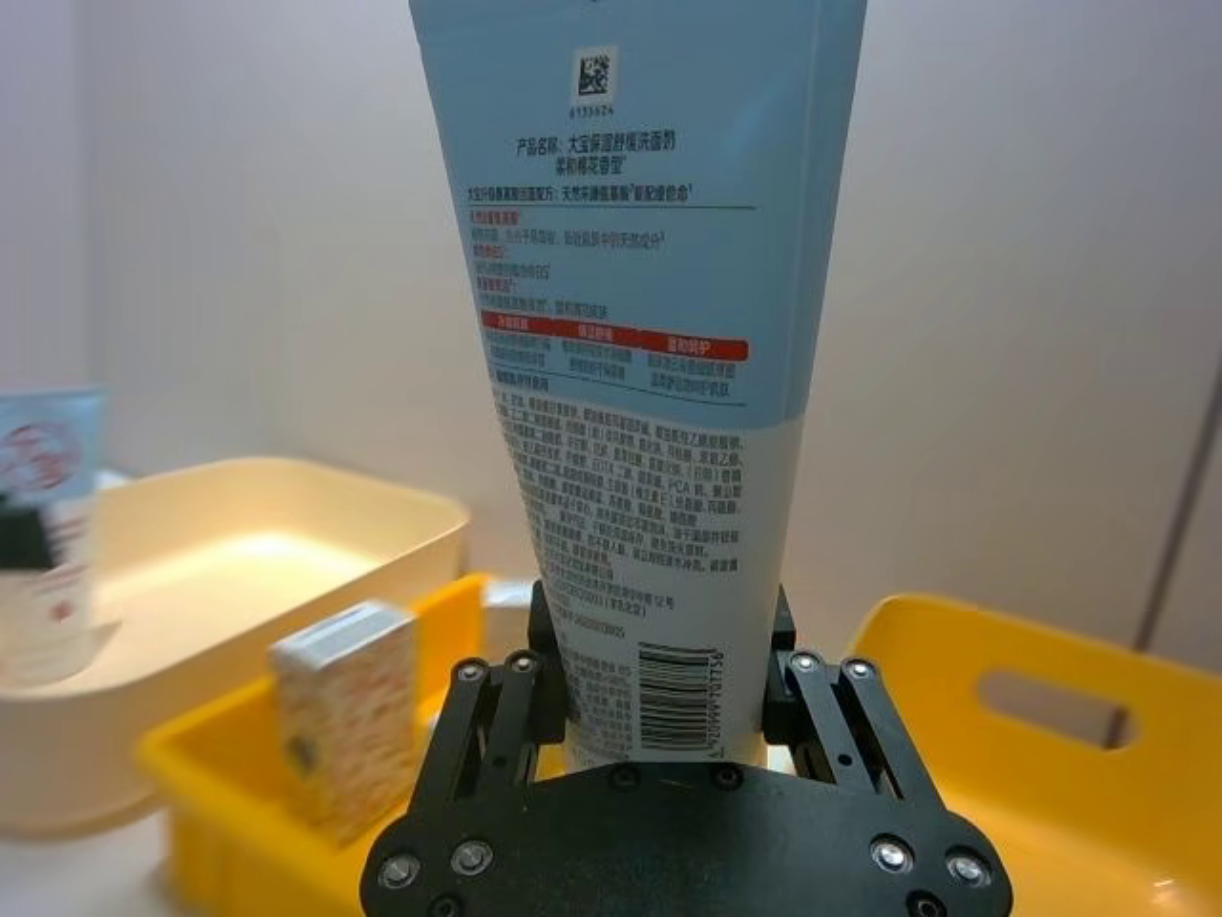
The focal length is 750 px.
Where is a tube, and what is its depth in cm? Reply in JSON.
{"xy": [48, 428], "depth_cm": 43.2}
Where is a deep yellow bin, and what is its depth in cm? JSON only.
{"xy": [1100, 831], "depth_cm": 41.1}
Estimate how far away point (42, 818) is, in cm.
33.9
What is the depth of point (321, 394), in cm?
66.5
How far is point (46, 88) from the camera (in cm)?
70.5
